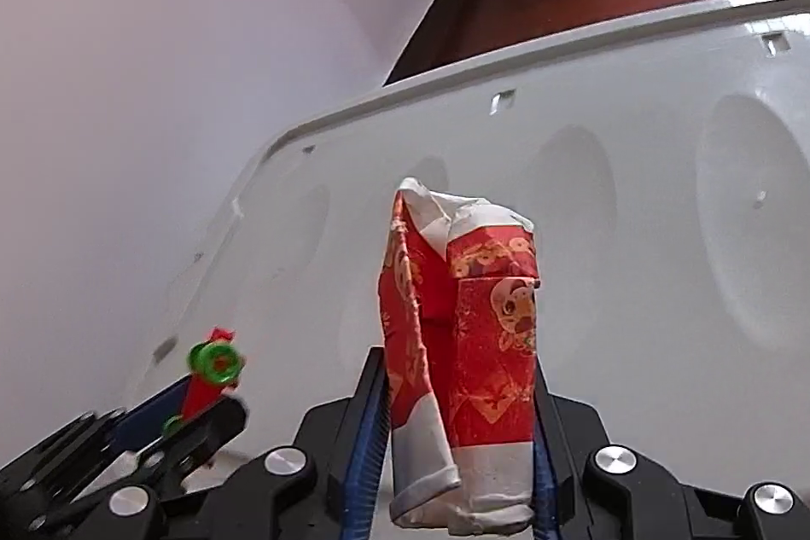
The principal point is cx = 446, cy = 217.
What is the position of the lid expressed in the camera frame? Axes: x forward, y left, z up. Answer in mm. 209, -159, -19
I need the 3D location of the orange-and-white wrapper in the camera's coordinate frame (x forward, y left, z up). What is it in mm? 103, -2, -6
